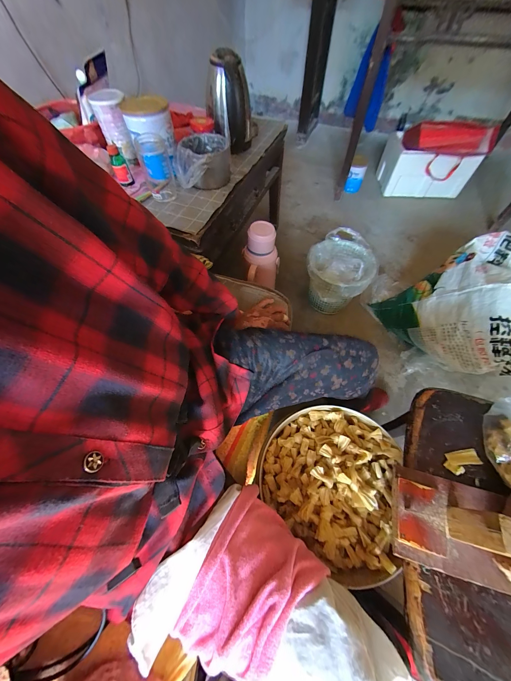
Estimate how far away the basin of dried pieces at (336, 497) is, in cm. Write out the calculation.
Endpoints: (339, 405), (340, 584)
True size ≈ 35.4 cm
Apparent size = √((340 - 339)² + (584 - 405)²) = 179 px
Focal length ≈ 240 px
Depth = focal length · true size / apparent size = 240 · 35.4 / 179 = 47.5 cm
